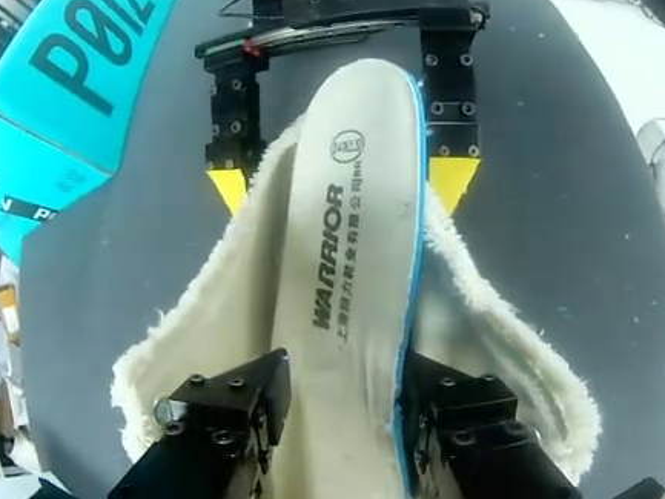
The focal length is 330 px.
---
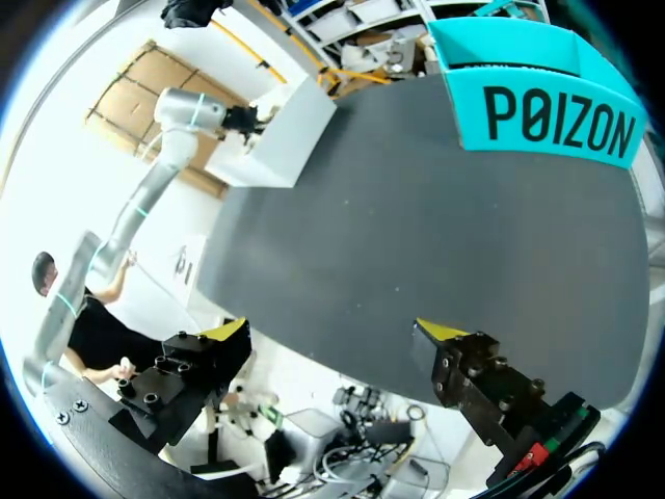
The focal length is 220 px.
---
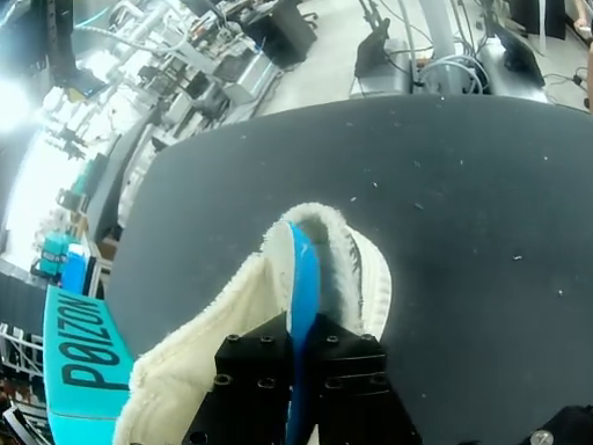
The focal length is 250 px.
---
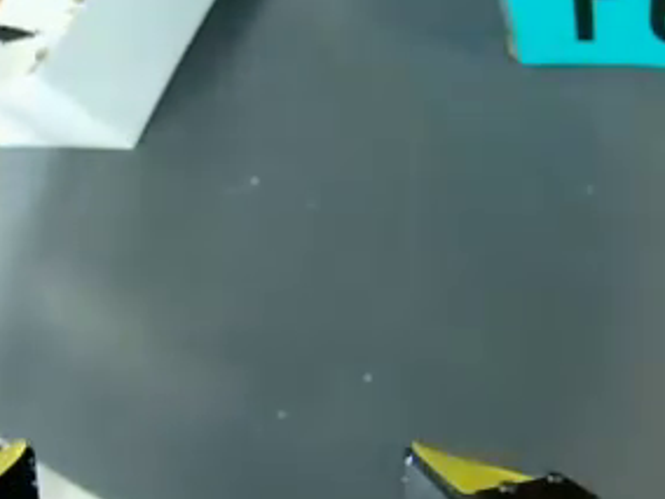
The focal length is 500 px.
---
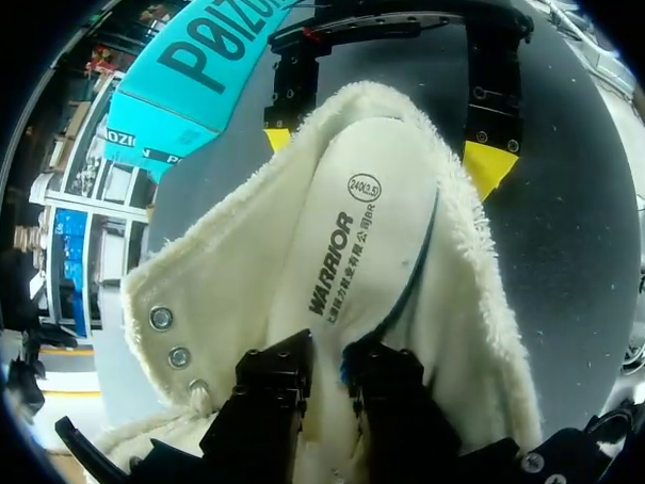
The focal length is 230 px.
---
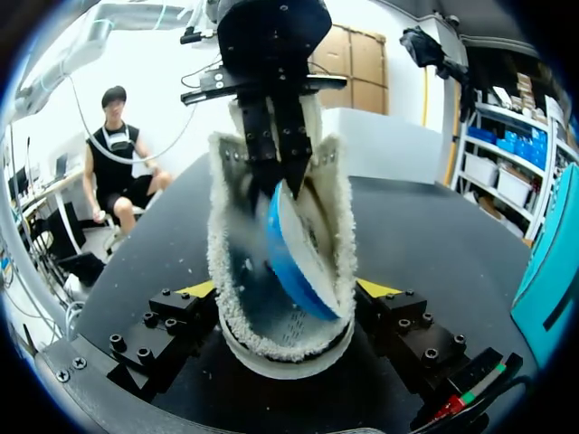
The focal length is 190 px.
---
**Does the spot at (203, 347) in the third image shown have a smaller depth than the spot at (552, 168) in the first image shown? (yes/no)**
Yes.

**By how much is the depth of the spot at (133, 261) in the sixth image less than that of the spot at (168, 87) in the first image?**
10.1cm.

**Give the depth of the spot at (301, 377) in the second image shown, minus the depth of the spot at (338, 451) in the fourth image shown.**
85.9cm.

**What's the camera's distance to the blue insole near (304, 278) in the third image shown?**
10.3cm.

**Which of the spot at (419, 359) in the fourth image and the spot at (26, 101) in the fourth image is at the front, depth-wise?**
The spot at (419, 359) in the fourth image.

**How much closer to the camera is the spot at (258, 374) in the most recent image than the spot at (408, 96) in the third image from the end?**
30.2cm.

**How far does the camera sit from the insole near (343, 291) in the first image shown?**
10.6cm.

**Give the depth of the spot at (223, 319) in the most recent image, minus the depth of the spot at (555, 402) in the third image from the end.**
-18.0cm.

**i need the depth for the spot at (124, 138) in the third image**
128.7cm.

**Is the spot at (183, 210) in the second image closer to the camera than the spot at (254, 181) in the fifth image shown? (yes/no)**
No.

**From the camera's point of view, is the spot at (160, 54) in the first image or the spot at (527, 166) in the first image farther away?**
The spot at (160, 54) in the first image.

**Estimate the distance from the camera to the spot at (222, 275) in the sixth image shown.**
7.8cm.

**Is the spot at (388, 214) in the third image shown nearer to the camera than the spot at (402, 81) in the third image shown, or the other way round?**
The spot at (388, 214) in the third image shown.

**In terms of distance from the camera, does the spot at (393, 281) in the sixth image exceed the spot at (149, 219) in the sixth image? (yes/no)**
No.

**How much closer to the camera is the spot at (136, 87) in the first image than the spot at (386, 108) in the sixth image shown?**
113.0cm.

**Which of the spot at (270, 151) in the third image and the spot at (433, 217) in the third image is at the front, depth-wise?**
The spot at (433, 217) in the third image.

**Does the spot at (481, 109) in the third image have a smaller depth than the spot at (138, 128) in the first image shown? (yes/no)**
Yes.

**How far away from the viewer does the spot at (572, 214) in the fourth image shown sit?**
29.2cm.

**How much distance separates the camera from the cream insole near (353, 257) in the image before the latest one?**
9.1cm.

